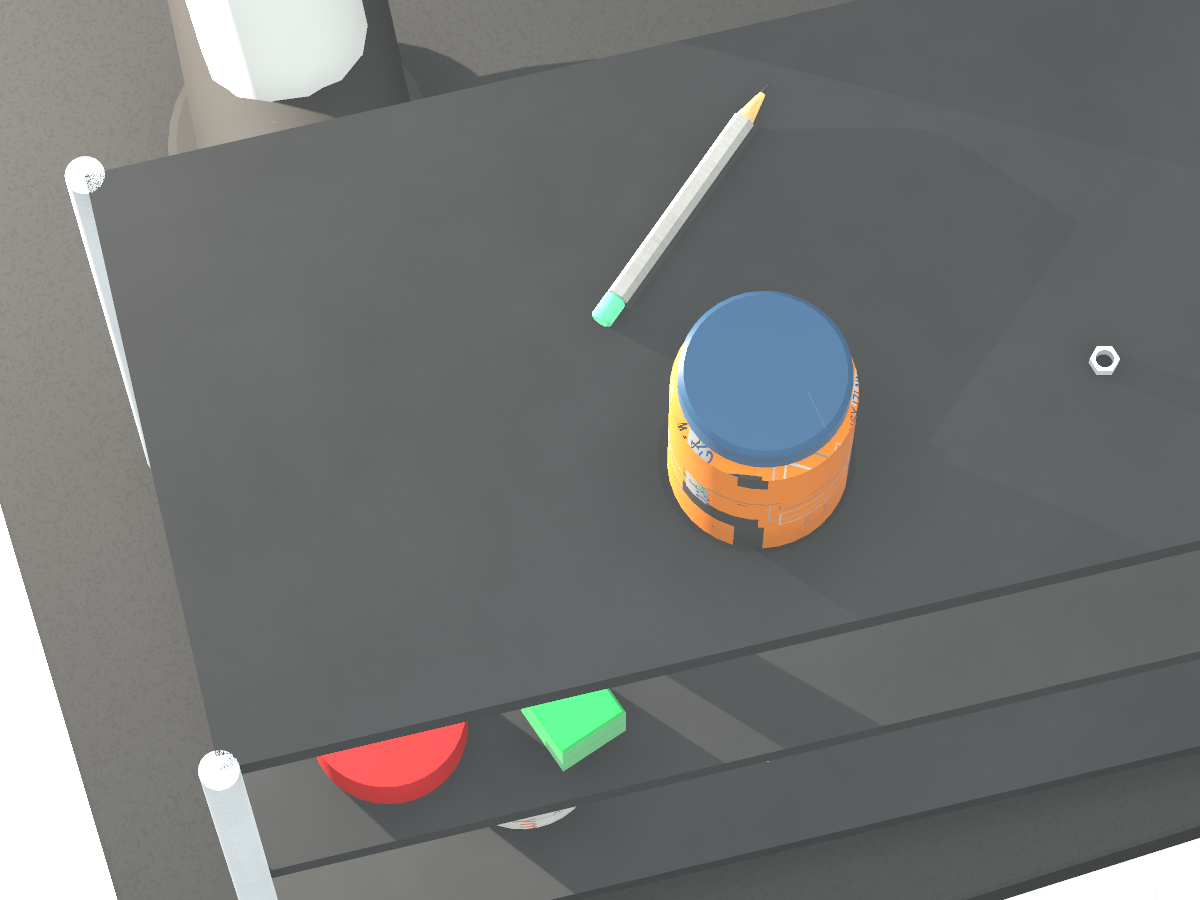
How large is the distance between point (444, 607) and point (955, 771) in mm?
394

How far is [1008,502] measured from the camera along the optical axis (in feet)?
6.141

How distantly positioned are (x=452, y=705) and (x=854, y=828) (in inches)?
14.73

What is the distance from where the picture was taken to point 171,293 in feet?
6.224

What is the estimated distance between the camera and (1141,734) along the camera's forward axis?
2191 millimetres

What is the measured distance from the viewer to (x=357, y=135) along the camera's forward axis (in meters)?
1.916

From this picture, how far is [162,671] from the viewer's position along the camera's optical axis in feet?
7.265

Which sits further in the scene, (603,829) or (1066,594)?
(603,829)

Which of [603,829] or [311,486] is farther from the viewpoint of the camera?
[603,829]

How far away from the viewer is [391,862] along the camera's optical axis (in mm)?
2175

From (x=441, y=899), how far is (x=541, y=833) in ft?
0.167

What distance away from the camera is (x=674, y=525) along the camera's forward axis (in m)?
1.870

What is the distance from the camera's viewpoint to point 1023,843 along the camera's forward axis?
2.190 m

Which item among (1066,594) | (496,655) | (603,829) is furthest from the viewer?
(603,829)

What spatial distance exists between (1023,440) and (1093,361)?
0.039 m

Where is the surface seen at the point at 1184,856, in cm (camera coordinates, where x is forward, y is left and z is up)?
(287.5, -32.6, -22.7)

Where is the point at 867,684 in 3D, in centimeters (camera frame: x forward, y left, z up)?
(202.5, -10.5, -9.2)
